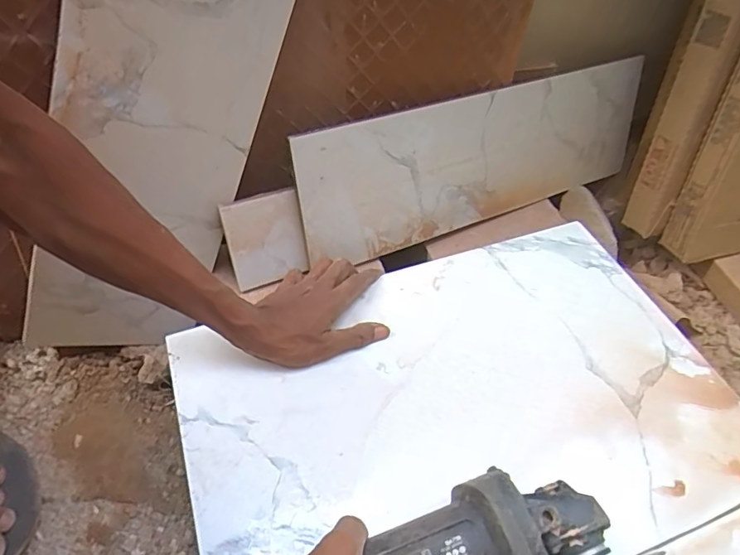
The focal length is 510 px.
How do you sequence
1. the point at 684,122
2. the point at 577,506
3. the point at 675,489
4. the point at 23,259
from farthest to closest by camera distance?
1. the point at 684,122
2. the point at 23,259
3. the point at 675,489
4. the point at 577,506

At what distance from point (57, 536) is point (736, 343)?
0.750 meters

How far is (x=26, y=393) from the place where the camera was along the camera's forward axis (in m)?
0.496

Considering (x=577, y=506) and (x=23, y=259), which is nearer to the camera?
(x=577, y=506)

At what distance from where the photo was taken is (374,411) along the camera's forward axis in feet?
1.497

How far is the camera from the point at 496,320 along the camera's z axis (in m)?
0.522

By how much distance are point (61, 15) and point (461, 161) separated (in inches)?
15.59

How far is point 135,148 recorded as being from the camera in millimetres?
433

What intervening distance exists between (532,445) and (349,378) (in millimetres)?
173

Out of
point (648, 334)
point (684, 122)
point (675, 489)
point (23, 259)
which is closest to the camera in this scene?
point (675, 489)

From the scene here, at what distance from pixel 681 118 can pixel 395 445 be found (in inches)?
18.76

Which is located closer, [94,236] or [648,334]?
[94,236]

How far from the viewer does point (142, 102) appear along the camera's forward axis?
0.411 metres

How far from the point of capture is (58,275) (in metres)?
0.468

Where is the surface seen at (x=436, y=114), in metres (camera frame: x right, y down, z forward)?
(0.070, -0.173, 0.537)

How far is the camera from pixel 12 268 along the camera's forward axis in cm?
47.3

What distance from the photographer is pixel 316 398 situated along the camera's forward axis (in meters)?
0.465

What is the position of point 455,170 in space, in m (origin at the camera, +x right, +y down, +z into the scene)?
(0.098, -0.123, 0.581)

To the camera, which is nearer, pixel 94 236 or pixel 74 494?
pixel 94 236

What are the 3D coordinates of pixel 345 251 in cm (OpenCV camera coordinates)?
(-2.7, -2.9, 56.0)

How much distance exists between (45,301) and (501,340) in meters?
0.442

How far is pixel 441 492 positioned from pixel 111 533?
29.2 centimetres

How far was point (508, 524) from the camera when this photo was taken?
0.321 m
